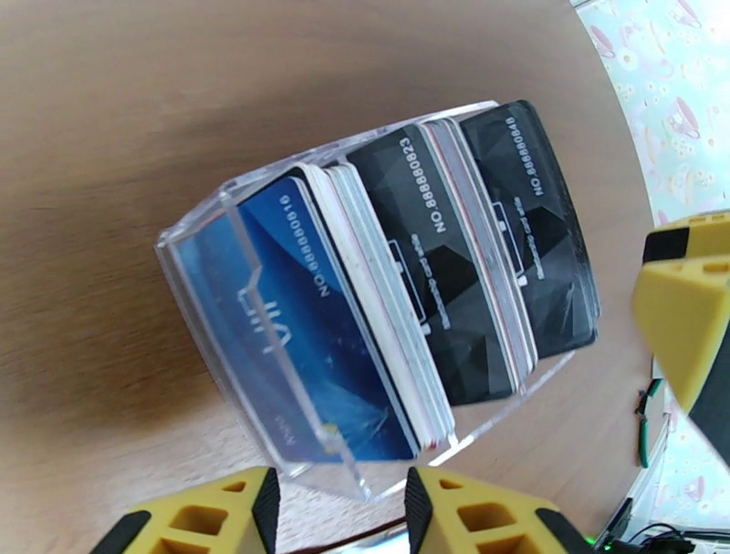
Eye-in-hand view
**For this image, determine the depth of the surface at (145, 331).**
about 4.6 inches

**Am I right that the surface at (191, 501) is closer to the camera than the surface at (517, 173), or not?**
yes

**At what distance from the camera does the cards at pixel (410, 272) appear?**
about 3.8 inches

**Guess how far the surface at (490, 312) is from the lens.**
about 3.9 inches

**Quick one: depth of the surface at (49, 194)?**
about 3.9 inches

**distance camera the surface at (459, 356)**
about 3.9 inches

